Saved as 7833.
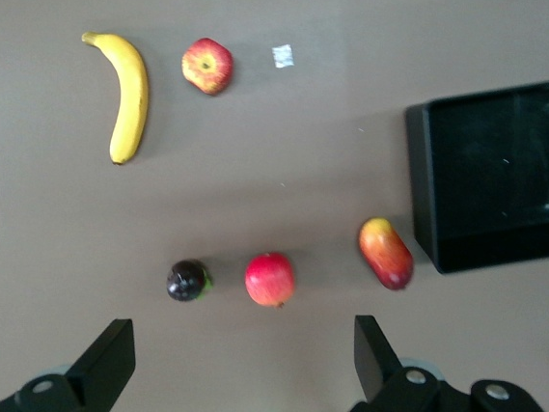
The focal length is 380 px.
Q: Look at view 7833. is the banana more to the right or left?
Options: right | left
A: left
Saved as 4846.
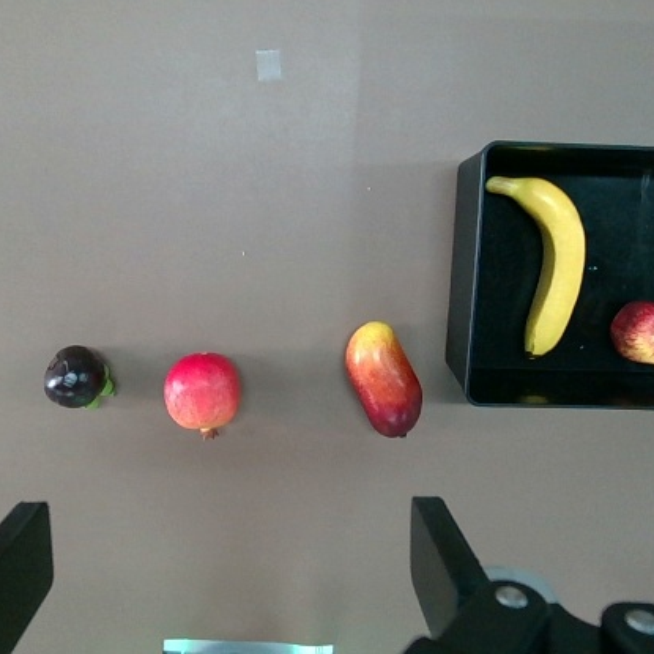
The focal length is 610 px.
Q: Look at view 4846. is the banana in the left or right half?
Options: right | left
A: right
